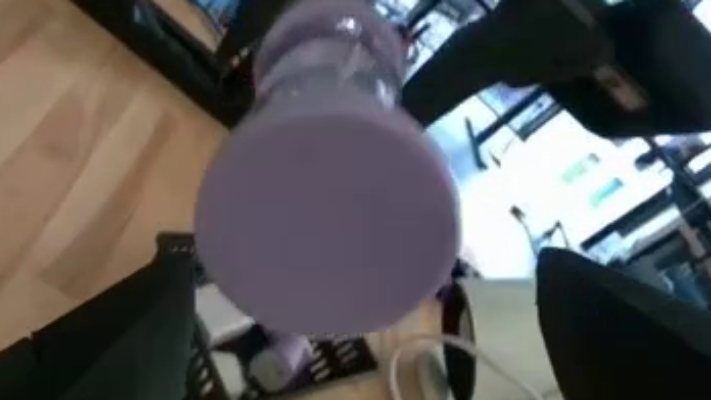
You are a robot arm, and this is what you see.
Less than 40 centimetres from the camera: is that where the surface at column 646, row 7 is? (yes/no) yes
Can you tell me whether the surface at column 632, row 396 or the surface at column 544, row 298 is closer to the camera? the surface at column 632, row 396
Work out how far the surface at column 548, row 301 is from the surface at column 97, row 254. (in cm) 35.6 centimetres
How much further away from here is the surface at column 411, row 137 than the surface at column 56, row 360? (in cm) 3.4 centimetres
